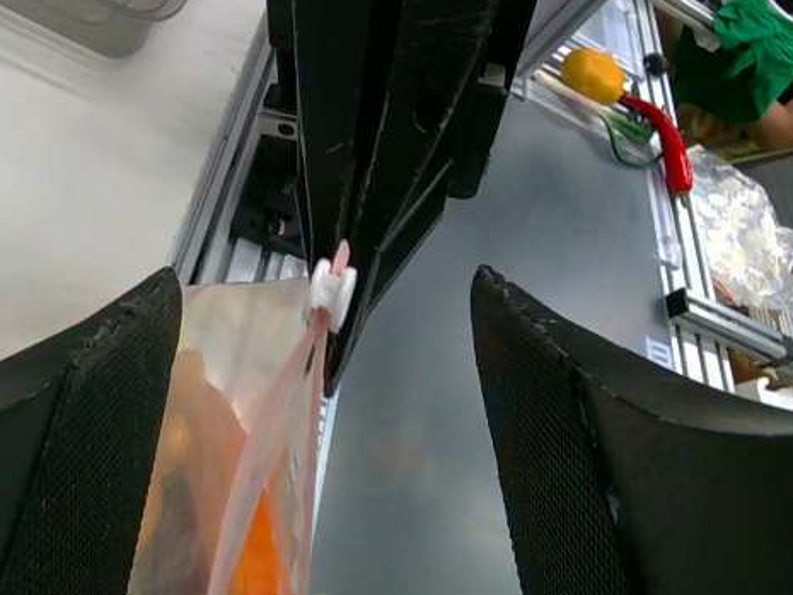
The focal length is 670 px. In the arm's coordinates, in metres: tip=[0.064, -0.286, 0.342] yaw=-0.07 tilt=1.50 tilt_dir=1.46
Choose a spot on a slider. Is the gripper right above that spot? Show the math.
Slider: pixel (329, 287)
Going straight down, the gripper lands at: (97, 523)
Error right in the image ≈ 0.009 m
Error up in the image ≈ 0.007 m
Image right, in the arm's axes = (cos(yaw), sin(yaw)) = (cos(-0.07), sin(-0.07)) = (0.998, -0.070)
Image up, in the arm's axes = (-sin(yaw), cos(yaw)) = (0.070, 0.998)
Move = error right × image right + error up × image up = 0.009 × (0.998, -0.070) + 0.007 × (0.070, 0.998) = (0.009, 0.006) m
New position = tip + move = (0.064, -0.286) + (0.009, 0.006) = (0.073, -0.280) m
Distance to move = √(0.009² + 0.006²) = 0.011 m
Lined up (within 0.02 m)? 0.011 < 0.02, so yes
